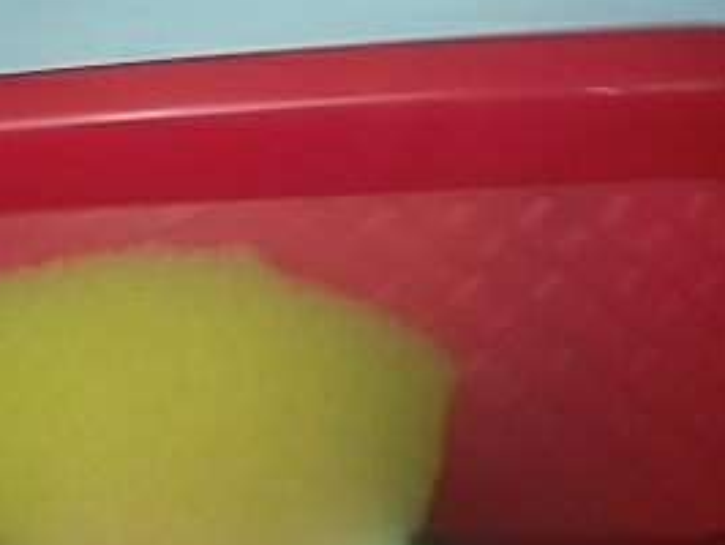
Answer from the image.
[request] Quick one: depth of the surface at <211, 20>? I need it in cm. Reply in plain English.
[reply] Its depth is about 16.2 cm.
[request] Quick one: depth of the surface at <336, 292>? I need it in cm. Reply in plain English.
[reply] Its depth is about 14.4 cm.
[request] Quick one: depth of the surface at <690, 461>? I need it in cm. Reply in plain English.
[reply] Its depth is about 13.9 cm.
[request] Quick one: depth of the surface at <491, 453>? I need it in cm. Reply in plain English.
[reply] Its depth is about 13.8 cm.
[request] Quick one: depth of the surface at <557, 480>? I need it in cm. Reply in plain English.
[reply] Its depth is about 13.7 cm.
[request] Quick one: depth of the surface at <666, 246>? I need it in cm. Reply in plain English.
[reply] Its depth is about 14.7 cm.
